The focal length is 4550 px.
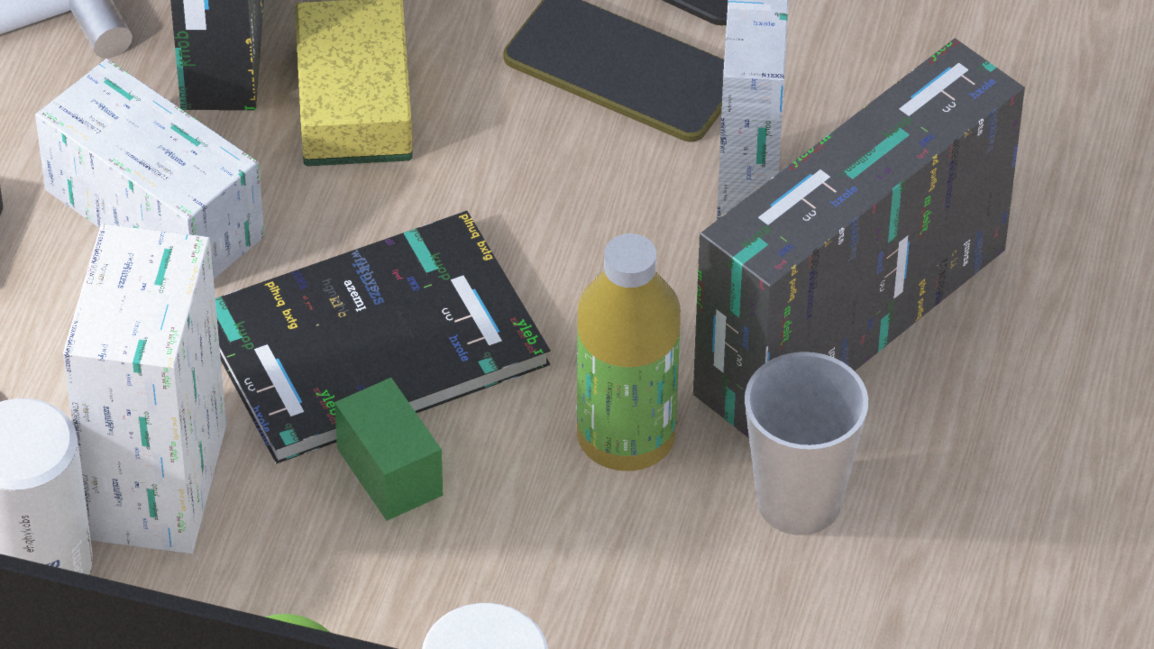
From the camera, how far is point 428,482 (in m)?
2.704

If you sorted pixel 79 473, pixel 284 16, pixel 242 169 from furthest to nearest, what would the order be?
pixel 284 16 → pixel 242 169 → pixel 79 473

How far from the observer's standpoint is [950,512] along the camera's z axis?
2715mm

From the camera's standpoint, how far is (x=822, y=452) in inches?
103.40

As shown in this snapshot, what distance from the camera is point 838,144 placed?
269.6 centimetres

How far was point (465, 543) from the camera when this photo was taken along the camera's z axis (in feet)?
8.855

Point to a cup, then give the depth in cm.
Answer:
(803,438), 271.3 cm

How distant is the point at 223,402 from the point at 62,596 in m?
0.621

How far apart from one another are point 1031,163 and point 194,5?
538 millimetres

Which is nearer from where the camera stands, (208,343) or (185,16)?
(208,343)

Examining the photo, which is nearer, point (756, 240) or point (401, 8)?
point (756, 240)

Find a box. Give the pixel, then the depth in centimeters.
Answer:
(148,165), 278.9 centimeters

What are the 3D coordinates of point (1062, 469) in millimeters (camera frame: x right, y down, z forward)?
(292, 87, 2736)

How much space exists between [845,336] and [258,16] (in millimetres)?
457

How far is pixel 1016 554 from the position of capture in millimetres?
2696

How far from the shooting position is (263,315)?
9.154 feet

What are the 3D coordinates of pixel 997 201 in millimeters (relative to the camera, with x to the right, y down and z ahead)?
(258, -75, 2793)

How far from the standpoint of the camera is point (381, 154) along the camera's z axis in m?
2.881

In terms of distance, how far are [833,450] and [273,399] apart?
1.158 feet
